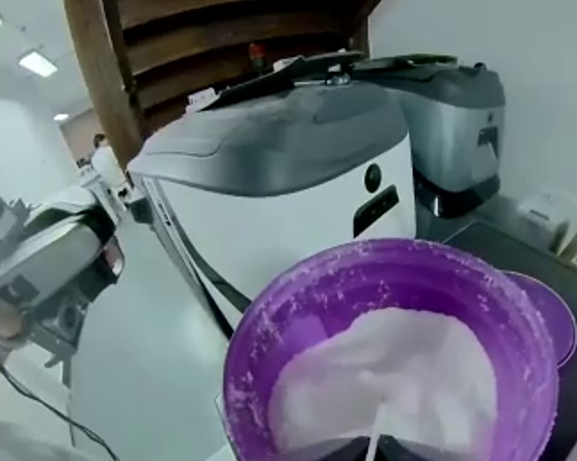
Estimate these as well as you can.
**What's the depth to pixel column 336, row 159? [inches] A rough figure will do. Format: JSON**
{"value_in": 17}

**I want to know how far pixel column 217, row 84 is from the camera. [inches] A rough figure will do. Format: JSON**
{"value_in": 61}

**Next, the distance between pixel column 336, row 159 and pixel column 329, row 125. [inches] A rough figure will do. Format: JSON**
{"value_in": 2}

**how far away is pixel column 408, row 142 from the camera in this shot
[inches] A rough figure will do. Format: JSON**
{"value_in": 22}

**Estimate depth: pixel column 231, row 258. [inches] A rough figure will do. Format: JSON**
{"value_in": 20}

